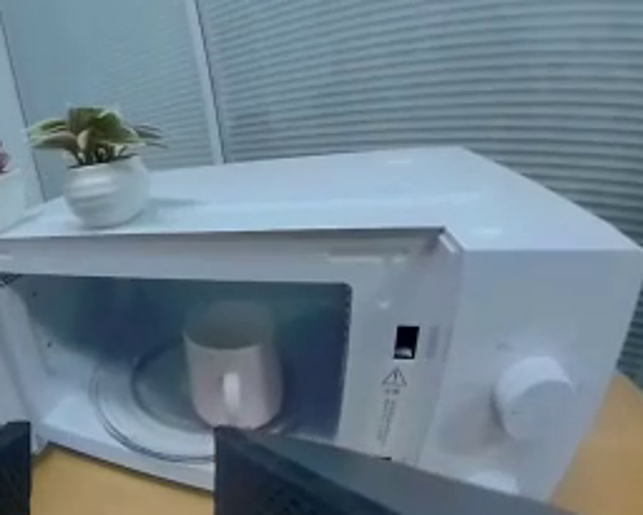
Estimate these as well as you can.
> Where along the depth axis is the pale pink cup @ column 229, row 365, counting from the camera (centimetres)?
28.5cm
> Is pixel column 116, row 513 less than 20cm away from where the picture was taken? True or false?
False
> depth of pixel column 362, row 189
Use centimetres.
28.0cm
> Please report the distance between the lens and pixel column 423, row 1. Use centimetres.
73.2cm
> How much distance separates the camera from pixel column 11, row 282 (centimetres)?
25.2cm
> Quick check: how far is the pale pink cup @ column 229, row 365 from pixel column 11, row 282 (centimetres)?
20.6cm
